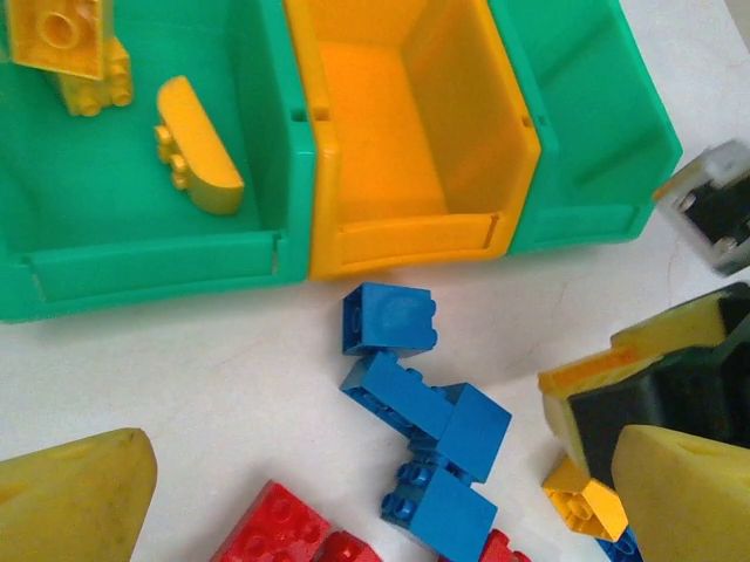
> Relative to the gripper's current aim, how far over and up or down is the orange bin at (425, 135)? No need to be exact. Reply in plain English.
Approximately 0.03 m right and 0.03 m up.
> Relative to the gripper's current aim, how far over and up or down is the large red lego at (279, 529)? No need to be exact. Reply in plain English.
Approximately 0.04 m left and 0.11 m down.
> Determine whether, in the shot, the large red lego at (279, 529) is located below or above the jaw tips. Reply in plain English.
The large red lego at (279, 529) appears below the jaw tips in the shot.
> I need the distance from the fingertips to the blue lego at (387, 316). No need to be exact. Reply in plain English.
Estimated at 0.14 m.
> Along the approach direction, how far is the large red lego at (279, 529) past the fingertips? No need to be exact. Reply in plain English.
Estimated 0.06 m.
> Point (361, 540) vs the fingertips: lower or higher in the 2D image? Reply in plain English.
Point (361, 540) is lower in the 2D image.
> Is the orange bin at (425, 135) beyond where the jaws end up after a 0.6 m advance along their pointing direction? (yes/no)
No.
